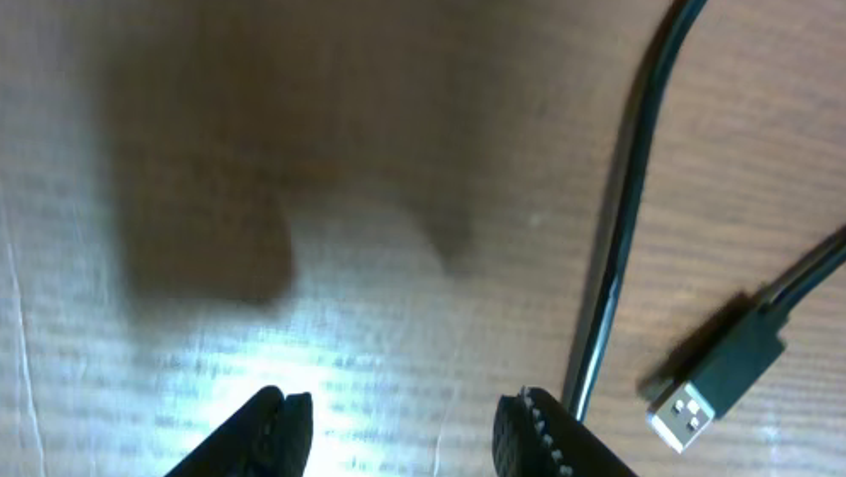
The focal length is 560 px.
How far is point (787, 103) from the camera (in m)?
0.136
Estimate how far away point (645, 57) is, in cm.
12.3
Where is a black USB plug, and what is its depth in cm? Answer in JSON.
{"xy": [734, 356], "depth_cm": 14.1}
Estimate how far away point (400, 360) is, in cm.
12.6
